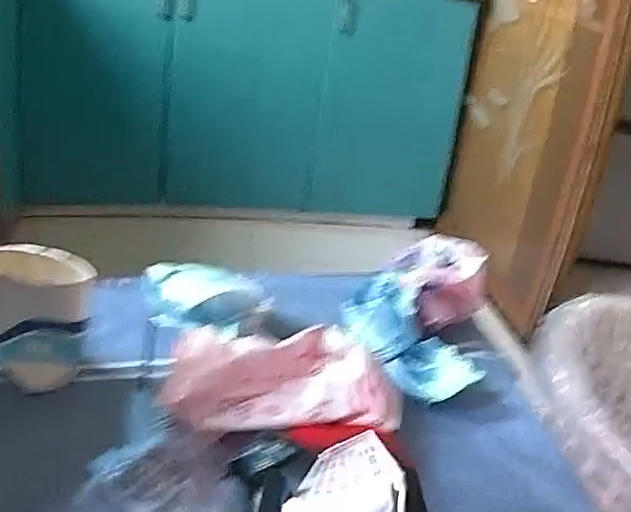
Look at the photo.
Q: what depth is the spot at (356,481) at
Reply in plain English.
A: The spot at (356,481) sits about 0.3 ft away.
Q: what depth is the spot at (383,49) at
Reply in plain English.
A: The spot at (383,49) sits about 5.4 ft away.
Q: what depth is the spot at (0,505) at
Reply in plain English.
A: The spot at (0,505) sits about 0.9 ft away.
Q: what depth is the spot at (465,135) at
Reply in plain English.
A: The spot at (465,135) sits about 5.8 ft away.
